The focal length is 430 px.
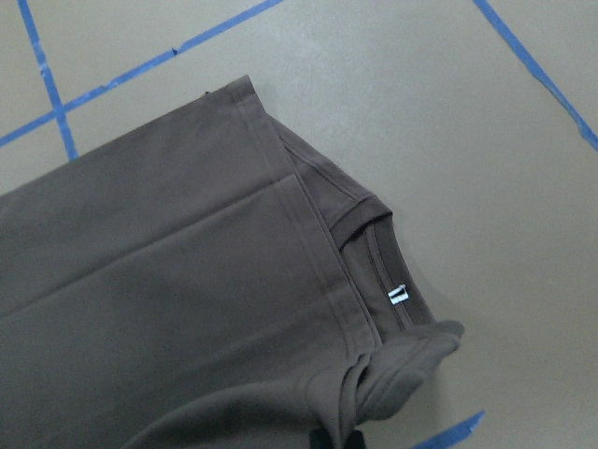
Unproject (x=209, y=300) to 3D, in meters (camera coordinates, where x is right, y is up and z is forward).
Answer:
(-0.072, -0.062, 0.344)

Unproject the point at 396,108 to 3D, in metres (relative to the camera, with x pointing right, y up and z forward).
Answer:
(0.083, 0.099, 0.371)

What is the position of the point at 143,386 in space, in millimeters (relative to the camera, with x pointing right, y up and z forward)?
(-120, -126, 332)

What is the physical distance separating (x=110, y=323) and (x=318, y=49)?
300mm

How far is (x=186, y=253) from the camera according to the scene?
35.9 cm

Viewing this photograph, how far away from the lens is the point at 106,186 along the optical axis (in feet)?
1.276

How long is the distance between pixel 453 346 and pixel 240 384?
0.157 meters

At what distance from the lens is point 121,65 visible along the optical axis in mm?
426

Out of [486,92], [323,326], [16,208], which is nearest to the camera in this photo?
[323,326]

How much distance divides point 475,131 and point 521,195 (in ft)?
0.211

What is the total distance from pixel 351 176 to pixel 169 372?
0.212 meters

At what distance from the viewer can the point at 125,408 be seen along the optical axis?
1.079ft

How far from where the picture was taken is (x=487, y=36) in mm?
377

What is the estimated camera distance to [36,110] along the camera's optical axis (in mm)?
424

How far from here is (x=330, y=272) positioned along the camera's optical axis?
1.101 feet

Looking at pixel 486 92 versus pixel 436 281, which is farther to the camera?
pixel 486 92

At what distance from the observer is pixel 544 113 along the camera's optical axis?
0.350 m

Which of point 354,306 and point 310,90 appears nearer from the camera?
point 354,306

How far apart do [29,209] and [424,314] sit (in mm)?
356

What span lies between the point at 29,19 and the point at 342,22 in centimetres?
33.8

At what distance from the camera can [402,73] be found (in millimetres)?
380

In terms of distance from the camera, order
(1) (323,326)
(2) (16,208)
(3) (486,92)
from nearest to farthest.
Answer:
(1) (323,326) → (3) (486,92) → (2) (16,208)

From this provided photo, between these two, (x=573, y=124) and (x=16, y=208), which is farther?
(x=16, y=208)
